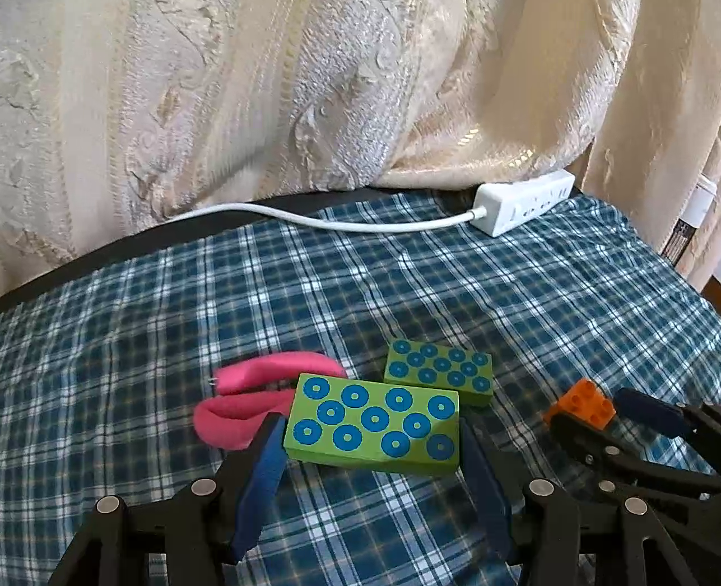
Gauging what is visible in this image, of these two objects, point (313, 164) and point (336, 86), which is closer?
point (336, 86)

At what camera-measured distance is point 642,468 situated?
0.294 feet

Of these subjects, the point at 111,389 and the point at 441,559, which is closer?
the point at 441,559

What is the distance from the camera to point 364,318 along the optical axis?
225 millimetres

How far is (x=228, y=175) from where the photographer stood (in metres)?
0.294

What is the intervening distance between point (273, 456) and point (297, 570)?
0.070 meters

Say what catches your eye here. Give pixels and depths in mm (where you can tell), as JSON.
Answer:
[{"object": "blue plaid cloth", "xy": [146, 342], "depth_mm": 203}, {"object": "pink ring", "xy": [252, 398]}, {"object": "larger green dotted block", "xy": [376, 426], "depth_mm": 110}, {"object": "smaller green dotted block", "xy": [440, 370], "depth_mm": 179}]

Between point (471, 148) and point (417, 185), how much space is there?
70 millimetres

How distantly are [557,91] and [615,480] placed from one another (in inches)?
12.38

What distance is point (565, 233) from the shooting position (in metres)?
0.321

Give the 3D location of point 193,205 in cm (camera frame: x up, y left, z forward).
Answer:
(9.0, 16.4, 30.6)

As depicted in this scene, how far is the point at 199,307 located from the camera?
0.227m

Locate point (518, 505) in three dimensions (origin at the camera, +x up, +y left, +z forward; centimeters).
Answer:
(-4.8, -3.7, 6.2)

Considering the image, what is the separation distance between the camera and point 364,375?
193mm

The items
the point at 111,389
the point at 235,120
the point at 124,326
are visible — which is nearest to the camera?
the point at 111,389

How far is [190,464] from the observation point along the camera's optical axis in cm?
14.6

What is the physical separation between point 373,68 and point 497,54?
7.26 inches

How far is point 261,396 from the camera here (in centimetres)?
15.9
